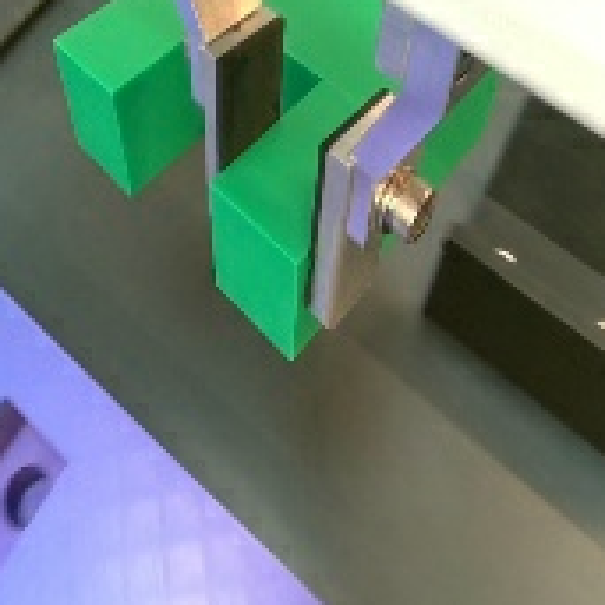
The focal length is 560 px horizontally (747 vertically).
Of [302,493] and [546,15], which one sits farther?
[302,493]

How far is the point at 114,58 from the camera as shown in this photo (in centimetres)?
17.2

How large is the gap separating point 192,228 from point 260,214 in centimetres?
15.5

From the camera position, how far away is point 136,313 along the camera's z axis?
27.0 cm

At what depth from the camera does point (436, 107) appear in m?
0.109

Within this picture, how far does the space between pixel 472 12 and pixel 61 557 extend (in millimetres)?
171

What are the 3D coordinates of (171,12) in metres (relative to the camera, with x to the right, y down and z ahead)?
(-0.044, -0.073, 0.186)

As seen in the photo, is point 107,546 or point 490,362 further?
point 490,362

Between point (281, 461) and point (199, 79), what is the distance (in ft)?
0.460

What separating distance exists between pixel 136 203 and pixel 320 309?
7.36 inches

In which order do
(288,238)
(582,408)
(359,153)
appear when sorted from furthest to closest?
(582,408)
(288,238)
(359,153)

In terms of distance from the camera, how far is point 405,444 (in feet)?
0.813

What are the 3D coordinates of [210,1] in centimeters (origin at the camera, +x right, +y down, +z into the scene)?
(-2.2, -5.3, 13.3)

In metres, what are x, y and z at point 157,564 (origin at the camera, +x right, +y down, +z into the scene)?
(-0.048, 0.065, 0.175)

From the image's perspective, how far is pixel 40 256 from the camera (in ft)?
0.923

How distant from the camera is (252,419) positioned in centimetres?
25.1

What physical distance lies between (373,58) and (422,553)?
14.8 cm

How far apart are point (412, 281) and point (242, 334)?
0.280 feet

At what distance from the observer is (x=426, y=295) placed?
0.262 meters

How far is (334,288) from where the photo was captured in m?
0.131

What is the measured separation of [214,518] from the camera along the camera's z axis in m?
0.181

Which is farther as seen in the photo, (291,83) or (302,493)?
(302,493)

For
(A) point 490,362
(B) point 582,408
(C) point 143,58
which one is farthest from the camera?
(A) point 490,362
